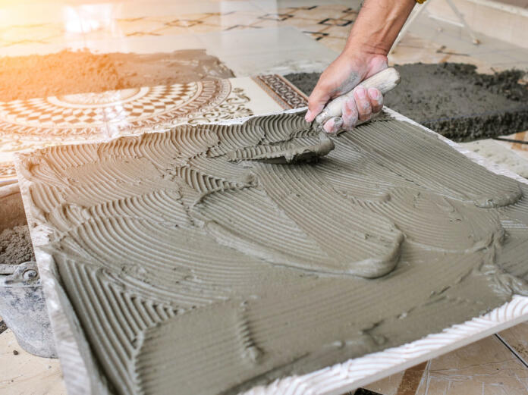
(1) Report the depth value at the trowel seen at [326, 114].
A: 1.010 metres
B: 1.873 metres
Solution: A: 1.010 metres
(2) Report the depth value at the wooden trowel handle seen at [371, 82].
A: 1.721 metres
B: 0.986 metres
Solution: B: 0.986 metres
(3) Report the depth value at pixel [264, 292].
A: 0.792 metres
B: 0.562 metres
C: 0.399 metres
D: 0.283 metres
Solution: A: 0.792 metres
(4) Report the depth value at pixel [132, 337].
A: 0.231 metres
B: 1.326 metres
C: 0.741 metres
D: 0.414 metres
Solution: C: 0.741 metres
(5) Report the depth value at pixel [174, 292].
A: 0.361 metres
B: 0.790 metres
C: 0.165 metres
Solution: B: 0.790 metres
